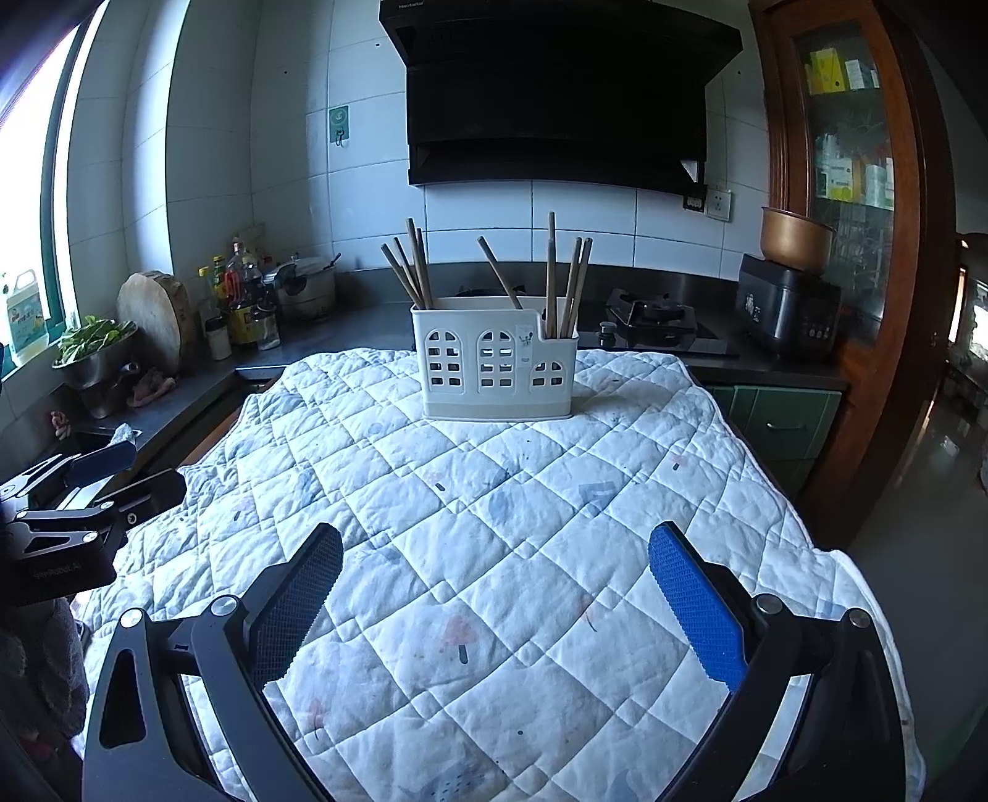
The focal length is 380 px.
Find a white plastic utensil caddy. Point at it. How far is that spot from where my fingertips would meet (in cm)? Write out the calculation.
Where the fingertips would meet: pixel (495, 524), depth ≈ 12.9 cm
White plastic utensil caddy: pixel (485, 358), depth ≈ 43.7 cm
Ahead = object depth - fingertip depth = 43.7 - 12.9 = 30.8 cm
Right of the fingertips ≈ -0.9 cm
Down from the fingertips ≈ -10.8 cm
Straight-line distance = sqrt(ahead^2 + right^2 + down^2) = sqrt(30.8^2 + (-0.9)^2 + (-10.8)^2) = 32.7 cm
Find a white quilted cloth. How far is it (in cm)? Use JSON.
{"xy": [495, 644], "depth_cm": 22.7}
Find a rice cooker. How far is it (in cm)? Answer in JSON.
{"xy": [303, 285], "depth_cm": 94.2}
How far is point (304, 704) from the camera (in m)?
0.17
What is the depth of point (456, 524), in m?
0.33
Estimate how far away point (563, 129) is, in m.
0.82
